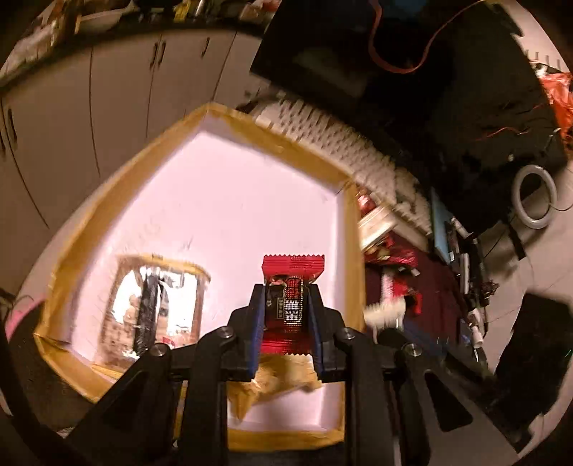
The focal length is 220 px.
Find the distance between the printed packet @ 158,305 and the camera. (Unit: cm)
12.7

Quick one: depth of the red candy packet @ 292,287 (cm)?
12.1

